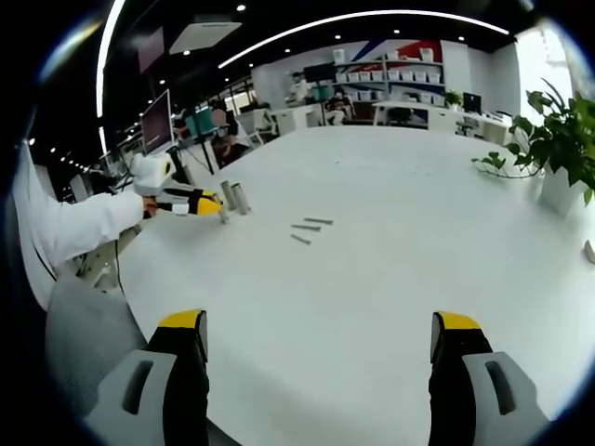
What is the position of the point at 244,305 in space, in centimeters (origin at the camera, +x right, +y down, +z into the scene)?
(-7.9, 9.5, 22.3)

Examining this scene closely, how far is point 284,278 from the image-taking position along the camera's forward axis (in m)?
0.25

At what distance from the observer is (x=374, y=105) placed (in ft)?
8.03

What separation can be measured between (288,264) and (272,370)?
14.4 cm

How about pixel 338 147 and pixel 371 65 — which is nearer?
pixel 338 147

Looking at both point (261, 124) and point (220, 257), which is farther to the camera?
point (261, 124)

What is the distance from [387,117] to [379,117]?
0.35 metres

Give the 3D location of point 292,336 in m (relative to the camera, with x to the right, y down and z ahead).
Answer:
(-0.017, 0.113, 0.183)

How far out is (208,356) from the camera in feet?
0.55

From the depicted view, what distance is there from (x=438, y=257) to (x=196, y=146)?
7.504 ft

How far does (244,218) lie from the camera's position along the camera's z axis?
38.4 cm

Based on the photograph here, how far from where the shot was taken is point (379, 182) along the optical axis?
0.41 meters

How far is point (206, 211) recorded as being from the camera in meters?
0.33

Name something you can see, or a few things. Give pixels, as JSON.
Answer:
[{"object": "white sleeve", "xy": [73, 228]}]

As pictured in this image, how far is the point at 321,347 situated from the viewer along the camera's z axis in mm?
170

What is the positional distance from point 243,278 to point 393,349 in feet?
0.69

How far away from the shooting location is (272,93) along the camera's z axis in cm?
455.2

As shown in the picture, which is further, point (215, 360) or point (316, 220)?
point (316, 220)
